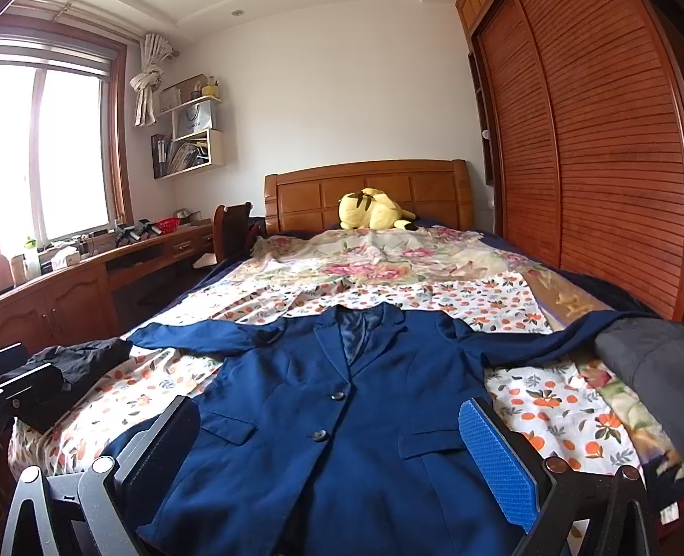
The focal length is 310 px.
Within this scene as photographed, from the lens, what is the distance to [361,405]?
408mm

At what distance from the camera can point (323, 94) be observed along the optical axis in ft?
6.481

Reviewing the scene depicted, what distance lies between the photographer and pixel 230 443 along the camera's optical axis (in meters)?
0.329

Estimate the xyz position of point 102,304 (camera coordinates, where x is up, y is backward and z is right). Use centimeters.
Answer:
(-9.1, -108.7, -109.0)

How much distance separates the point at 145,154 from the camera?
6.108 ft

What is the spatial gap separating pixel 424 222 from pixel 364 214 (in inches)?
15.06

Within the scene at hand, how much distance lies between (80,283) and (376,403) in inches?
51.46

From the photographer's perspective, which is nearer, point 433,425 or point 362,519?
point 362,519

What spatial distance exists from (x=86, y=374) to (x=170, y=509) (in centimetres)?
42.6

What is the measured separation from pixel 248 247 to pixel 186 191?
1012mm

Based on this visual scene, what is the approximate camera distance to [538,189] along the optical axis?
1.169 meters

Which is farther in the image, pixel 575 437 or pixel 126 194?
pixel 126 194

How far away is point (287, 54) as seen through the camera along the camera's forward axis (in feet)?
6.259

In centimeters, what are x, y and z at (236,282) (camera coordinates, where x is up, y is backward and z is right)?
(-1.2, -122.9, -44.0)

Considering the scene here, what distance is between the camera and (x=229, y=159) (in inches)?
85.23

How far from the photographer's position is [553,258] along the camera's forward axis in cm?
107.4

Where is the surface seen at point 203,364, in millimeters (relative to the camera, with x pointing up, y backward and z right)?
(-172, -560, -282)

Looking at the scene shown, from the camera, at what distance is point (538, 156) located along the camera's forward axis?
43.57 inches

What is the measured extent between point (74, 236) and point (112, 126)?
2.732 ft

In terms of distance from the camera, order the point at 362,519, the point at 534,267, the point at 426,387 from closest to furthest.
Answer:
the point at 362,519, the point at 426,387, the point at 534,267

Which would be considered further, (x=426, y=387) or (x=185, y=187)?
(x=185, y=187)

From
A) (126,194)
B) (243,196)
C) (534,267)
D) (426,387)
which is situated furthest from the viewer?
(243,196)

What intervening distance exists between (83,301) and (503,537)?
1.499 m
